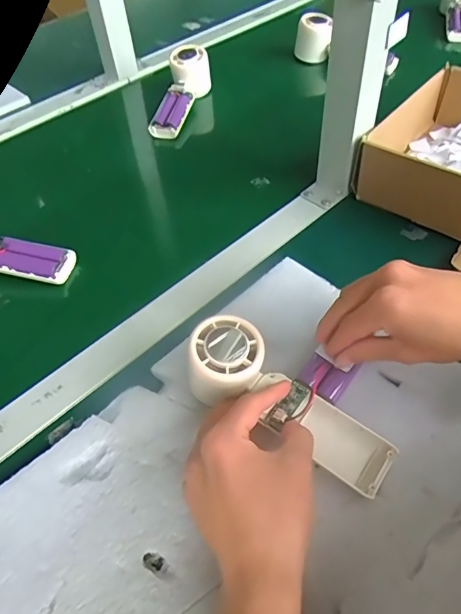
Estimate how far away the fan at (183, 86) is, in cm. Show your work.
Edge pixels: (199, 45), (169, 139)
Real span: about 14.5 cm
Span in pixels = sqrt((199 - 169)^2 + (139 - 45)^2) = 99 px
Focal length: about 470 px
Depth = focal length * real span / span in pixels = 470 * 14.5 / 99 = 68.8 cm
